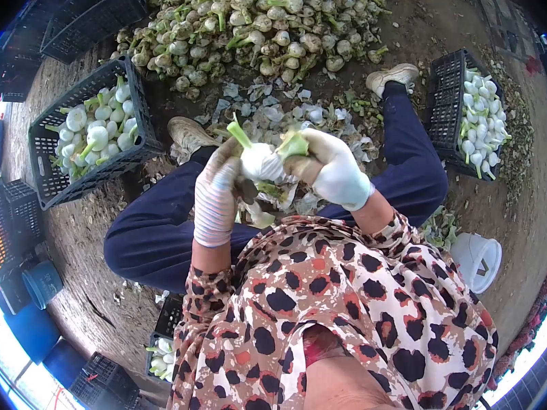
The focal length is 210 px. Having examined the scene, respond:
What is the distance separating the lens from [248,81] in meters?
0.619

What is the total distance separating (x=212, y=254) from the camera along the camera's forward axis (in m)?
0.305

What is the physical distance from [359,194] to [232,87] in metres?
0.575

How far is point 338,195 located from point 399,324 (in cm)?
17.5

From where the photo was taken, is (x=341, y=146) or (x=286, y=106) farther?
(x=286, y=106)

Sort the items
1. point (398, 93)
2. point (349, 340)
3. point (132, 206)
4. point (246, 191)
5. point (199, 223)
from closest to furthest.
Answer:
1. point (349, 340)
2. point (199, 223)
3. point (246, 191)
4. point (132, 206)
5. point (398, 93)

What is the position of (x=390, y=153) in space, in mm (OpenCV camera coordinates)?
(330, -148, 516)

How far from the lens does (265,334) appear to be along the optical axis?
202 millimetres

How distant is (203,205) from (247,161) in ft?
0.279

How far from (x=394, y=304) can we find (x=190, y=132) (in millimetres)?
616

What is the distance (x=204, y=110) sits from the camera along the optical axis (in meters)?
0.626

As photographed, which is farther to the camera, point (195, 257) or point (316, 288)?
point (195, 257)

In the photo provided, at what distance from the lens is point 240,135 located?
0.259m

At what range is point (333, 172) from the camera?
249 millimetres

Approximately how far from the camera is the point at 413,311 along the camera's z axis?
0.164 m

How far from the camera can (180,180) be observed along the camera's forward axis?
48.0cm

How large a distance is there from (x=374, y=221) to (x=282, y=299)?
0.567 feet

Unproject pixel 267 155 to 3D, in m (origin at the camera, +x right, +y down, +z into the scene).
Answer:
(-0.008, -0.065, 0.269)

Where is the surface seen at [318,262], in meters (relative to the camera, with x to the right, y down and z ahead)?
(0.060, 0.076, 0.264)

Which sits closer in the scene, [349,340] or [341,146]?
[349,340]

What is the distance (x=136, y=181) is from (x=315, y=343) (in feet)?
2.484

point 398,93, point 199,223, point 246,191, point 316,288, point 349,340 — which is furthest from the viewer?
point 398,93

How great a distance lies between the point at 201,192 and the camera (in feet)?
0.916
